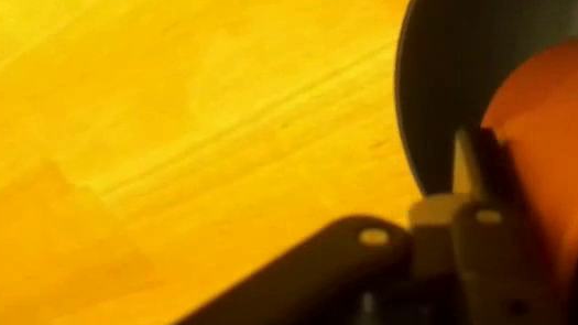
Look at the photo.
Query: How far back from the lens is the surface at (x=151, y=158) in cm?
Result: 43.8
Query: Checking: how far is the surface at (x=218, y=57) from my camera right now in cm?
Result: 36.9
Query: Which has more distance from the camera: the surface at (x=108, y=235) or the surface at (x=274, y=57)?
Result: surface at (x=108, y=235)
Query: Who's farther from the camera here, the surface at (x=304, y=299) or the surface at (x=26, y=55)?
Result: surface at (x=26, y=55)
Query: Please tell me the depth of the surface at (x=113, y=236) as seen from the camera. (Unit: cm)
Result: 50.1
